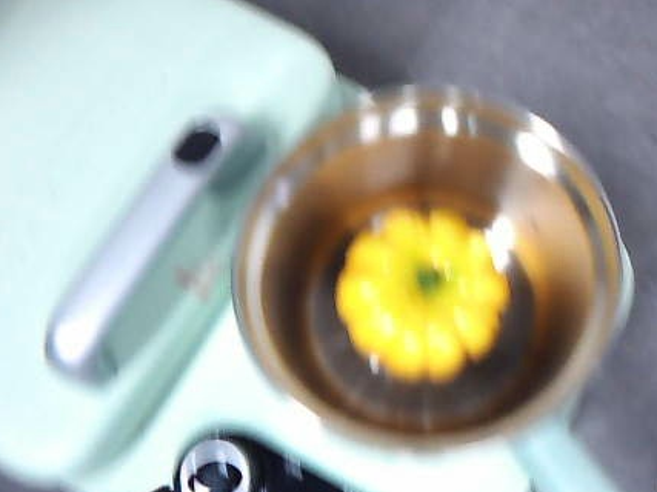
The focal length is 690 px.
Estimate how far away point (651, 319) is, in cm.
41.5
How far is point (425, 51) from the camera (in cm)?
43.7
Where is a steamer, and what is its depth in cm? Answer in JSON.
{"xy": [320, 351], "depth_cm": 31.2}
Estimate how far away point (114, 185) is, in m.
0.323
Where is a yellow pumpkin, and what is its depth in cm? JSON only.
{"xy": [422, 289], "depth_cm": 30.6}
